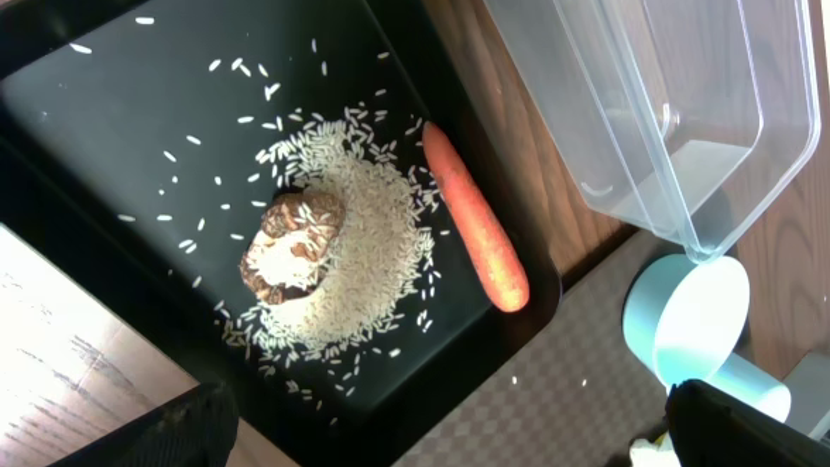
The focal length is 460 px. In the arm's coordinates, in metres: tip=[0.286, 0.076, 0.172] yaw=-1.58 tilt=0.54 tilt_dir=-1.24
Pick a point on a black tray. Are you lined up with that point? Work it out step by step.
Black tray: pixel (105, 107)
Spot straight below the gripper: (297, 229)
Gap right in the image ≈ -0.073 m
Gap up in the image ≈ 0.058 m
Image right, in the arm's axes = (cos(yaw), sin(yaw)) = (cos(-1.58), sin(-1.58)) = (-0.009, -1.000)
Image up, in the arm's axes = (-sin(yaw), cos(yaw)) = (1.000, -0.009)
Move = gap right · image right + gap up · image up = -0.073 · (-0.009, -1.000) + 0.058 · (1.000, -0.009) = (0.059, 0.072) m
Target = tip + move = (0.286, 0.076) + (0.059, 0.072) = (0.345, 0.148) m
Length of the move = √(0.059² + 0.072²) = 0.093 m
Lined up (within 0.02 m)? 0.093 ≥ 0.02, so no
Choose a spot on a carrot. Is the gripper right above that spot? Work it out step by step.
Carrot: pixel (490, 250)
Spot straight below the gripper: (297, 229)
Gap right in the image ≈ 0.114 m
Gap up in the image ≈ -0.026 m
Image right, in the arm's axes = (cos(yaw), sin(yaw)) = (cos(-1.58), sin(-1.58)) = (-0.009, -1.000)
Image up, in the arm's axes = (-sin(yaw), cos(yaw)) = (1.000, -0.009)
Move = gap right · image right + gap up · image up = 0.114 · (-0.009, -1.000) + (-0.026) · (1.000, -0.009) = (-0.027, -0.114) m
Target = tip + move = (0.286, 0.076) + (-0.027, -0.114) = (0.259, -0.038) m
Length of the move = √((-0.027)² + (-0.114)²) = 0.117 m
Lined up (within 0.02 m)? 0.117 ≥ 0.02, so no
